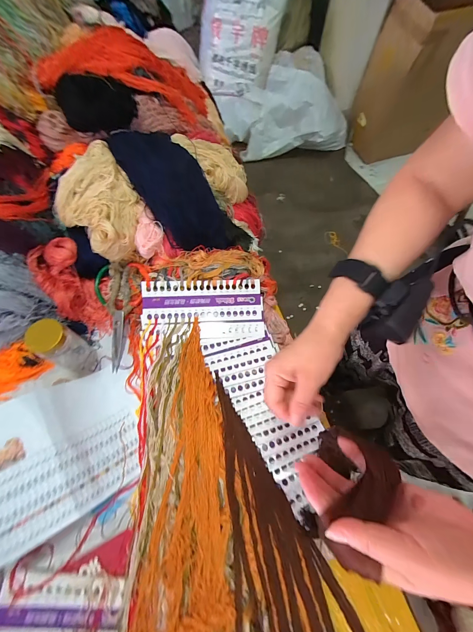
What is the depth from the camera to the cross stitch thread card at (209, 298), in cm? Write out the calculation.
Opposite edges: (141, 303), (262, 301)
Actual size across the line of sight ≈ 24.9 cm
Apparent size = √((262 − 141)² + (303 − 301)²) = 121 px
Focal length ≈ 270 px
Depth = focal length × actual size / apparent size = 270 × 24.9 / 121 = 55.6 cm
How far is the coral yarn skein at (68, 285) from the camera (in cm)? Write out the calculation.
Opposite edges: (57, 237), (105, 333)
Actual size across the line of sight ≈ 22.3 cm
Apparent size = √((105 − 57)² + (333 − 237)²) = 107 px
Depth = focal length × actual size / apparent size = 270 × 22.3 / 107 = 56.3 cm
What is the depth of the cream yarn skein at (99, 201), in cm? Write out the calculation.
Opposite edges: (58, 183), (135, 250)
Actual size across the line of sight ≈ 20.0 cm
Apparent size = √((135 − 58)² + (250 − 183)²) = 102 px
Depth = focal length × actual size / apparent size = 270 × 20.0 / 102 = 52.9 cm
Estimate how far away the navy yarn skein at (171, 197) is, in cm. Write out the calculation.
Opposite edges: (134, 131), (213, 248)
Actual size across the line of sight ≈ 28.9 cm
Apparent size = √((213 − 134)² + (248 − 131)²) = 141 px
Depth = focal length × actual size / apparent size = 270 × 28.9 / 141 = 55.3 cm
